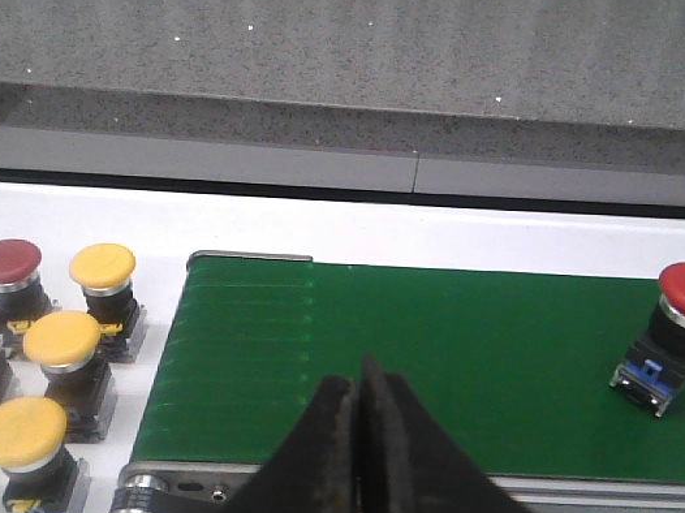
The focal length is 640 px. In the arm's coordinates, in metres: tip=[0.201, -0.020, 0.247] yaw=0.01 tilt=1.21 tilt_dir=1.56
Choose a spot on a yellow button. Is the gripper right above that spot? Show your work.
Yellow button: at (24, 429)
Spot straight below the gripper: below the picture
Error right in the picture ≈ -0.142 m
Error up in the picture ≈ 0.115 m
Picture right, in the arm's axes = (cos(yaw), sin(yaw)) = (cos(0.01), sin(0.01)) = (1.000, 0.010)
Picture up, in the arm's axes = (-sin(yaw), cos(yaw)) = (-0.010, 1.000)
Move = error right · picture right + error up · picture up = -0.142 · (1.000, 0.010) + 0.115 · (-0.010, 1.000) = (-0.143, 0.114) m
Goal = tip + move = (0.201, -0.020) + (-0.143, 0.114) = (0.058, 0.094) m
Length of the move = √((-0.143)² + 0.114²) = 0.183 m
Lined up (within 0.02 m)? 0.183 ≥ 0.02, so no
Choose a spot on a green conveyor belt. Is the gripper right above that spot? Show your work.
Green conveyor belt: at (509, 356)
Spot straight below the gripper: below the picture
Error right in the picture ≈ 0.103 m
Error up in the picture ≈ 0.179 m
Picture right, in the arm's axes = (cos(yaw), sin(yaw)) = (cos(0.01), sin(0.01)) = (1.000, 0.010)
Picture up, in the arm's axes = (-sin(yaw), cos(yaw)) = (-0.010, 1.000)
Move = error right · picture right + error up · picture up = 0.103 · (1.000, 0.010) + 0.179 · (-0.010, 1.000) = (0.101, 0.180) m
Goal = tip + move = (0.201, -0.020) + (0.101, 0.180) = (0.302, 0.160) m
Length of the move = √(0.101² + 0.180²) = 0.206 m
Lined up (within 0.02 m)? 0.206 ≥ 0.02, so no
